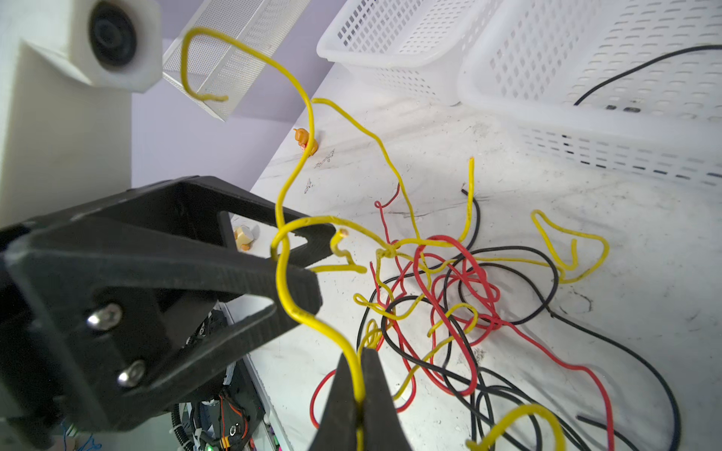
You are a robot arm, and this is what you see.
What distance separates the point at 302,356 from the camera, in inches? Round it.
12 inches

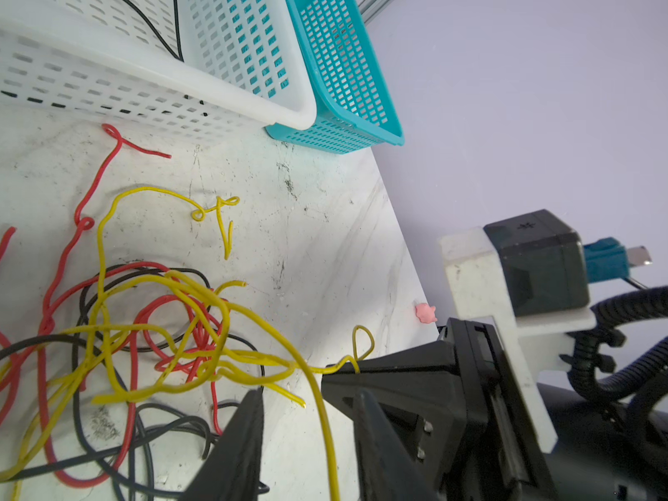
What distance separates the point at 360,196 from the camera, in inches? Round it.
20 inches

